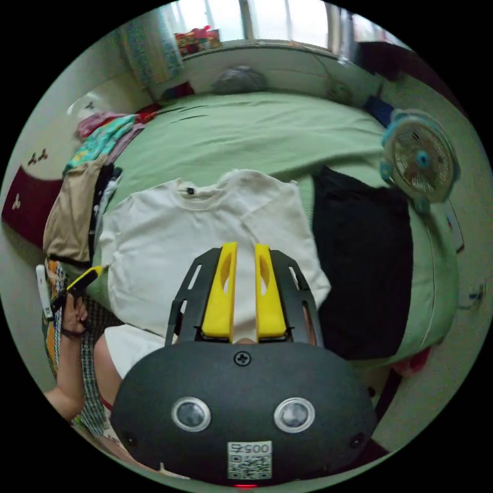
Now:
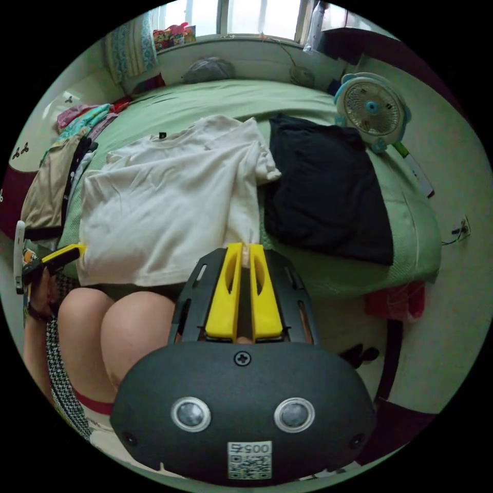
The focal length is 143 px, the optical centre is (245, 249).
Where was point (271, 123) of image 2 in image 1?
[314, 183]
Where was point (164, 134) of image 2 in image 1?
[192, 190]
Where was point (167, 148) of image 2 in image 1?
[197, 211]
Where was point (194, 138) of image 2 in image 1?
[227, 203]
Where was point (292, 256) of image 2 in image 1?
hidden
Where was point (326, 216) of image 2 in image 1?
[347, 326]
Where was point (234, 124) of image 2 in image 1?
[272, 184]
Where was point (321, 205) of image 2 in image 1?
[347, 315]
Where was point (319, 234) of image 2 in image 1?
[335, 345]
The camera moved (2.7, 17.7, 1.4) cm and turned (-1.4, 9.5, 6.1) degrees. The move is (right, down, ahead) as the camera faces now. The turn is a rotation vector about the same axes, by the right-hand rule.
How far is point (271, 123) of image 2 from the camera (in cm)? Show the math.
Match in image 1: (314, 183)
Lens distortion: too large to triangulate
Depth ≈ 31.6 cm
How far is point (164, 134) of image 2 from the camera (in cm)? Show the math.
Match in image 1: (192, 190)
Lens distortion: too large to triangulate
Depth ≈ 27.9 cm
